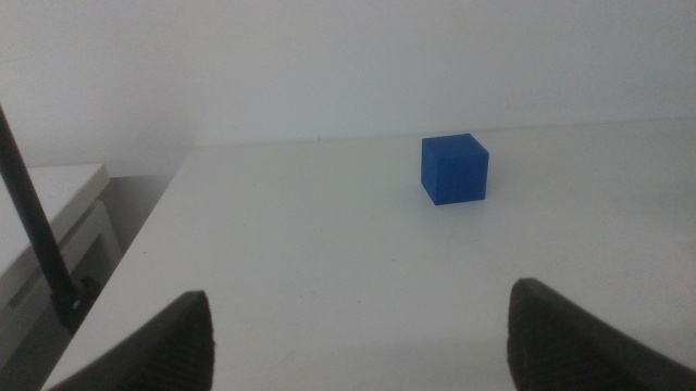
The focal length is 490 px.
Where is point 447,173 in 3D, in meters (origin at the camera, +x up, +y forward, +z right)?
(0.021, 0.465, 0.094)

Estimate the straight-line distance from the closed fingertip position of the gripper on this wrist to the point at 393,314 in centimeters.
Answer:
23.8

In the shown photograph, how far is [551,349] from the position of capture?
0.097m

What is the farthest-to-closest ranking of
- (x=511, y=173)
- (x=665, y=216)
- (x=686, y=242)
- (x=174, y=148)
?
(x=174, y=148) > (x=511, y=173) > (x=665, y=216) > (x=686, y=242)

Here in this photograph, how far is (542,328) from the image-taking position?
100mm

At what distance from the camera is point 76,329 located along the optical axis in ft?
1.548

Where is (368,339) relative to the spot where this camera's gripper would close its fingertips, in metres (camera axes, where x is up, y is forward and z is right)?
(-0.066, 0.211, 0.010)

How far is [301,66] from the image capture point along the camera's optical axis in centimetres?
57.7

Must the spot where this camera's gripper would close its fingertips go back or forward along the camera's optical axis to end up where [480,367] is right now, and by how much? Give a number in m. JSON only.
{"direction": "forward", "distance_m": 0.185}

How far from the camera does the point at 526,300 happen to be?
4.20 inches

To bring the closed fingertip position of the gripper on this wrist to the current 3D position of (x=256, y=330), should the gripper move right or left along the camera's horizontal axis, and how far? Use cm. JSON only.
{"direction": "left", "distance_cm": 6.8}

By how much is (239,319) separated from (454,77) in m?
0.383

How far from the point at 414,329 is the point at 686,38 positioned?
502mm

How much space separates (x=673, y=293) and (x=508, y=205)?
0.155 m

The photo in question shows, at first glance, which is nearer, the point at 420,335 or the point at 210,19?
the point at 420,335

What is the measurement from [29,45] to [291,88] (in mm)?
299

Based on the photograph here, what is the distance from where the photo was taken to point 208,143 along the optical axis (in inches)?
24.64

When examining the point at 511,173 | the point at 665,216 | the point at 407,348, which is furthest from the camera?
the point at 511,173

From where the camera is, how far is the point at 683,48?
57.7cm

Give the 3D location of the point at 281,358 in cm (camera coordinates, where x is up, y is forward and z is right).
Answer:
(-10.7, 32.2, -4.3)

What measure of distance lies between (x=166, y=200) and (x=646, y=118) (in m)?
0.581

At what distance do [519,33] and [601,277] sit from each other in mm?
313

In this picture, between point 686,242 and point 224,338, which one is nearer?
point 224,338

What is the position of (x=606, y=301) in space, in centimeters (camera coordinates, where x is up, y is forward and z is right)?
(-7.4, 34.6, 18.1)

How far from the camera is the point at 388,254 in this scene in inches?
16.28

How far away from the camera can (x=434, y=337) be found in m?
0.329

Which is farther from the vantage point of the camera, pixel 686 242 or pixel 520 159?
pixel 520 159
